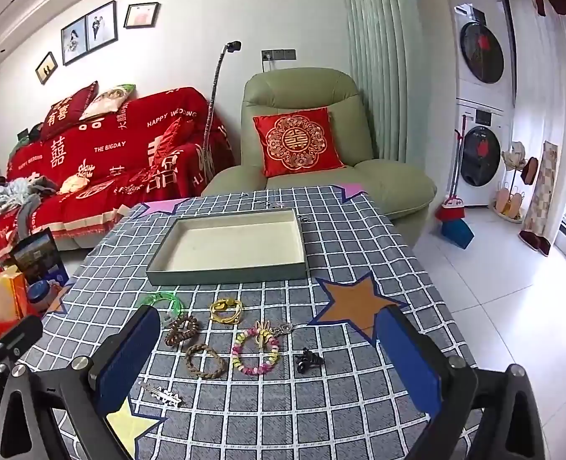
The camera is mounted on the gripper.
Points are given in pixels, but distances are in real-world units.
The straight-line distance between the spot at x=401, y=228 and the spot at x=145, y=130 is 69 in.
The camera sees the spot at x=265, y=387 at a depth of 11 in.
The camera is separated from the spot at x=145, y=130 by 62 in.
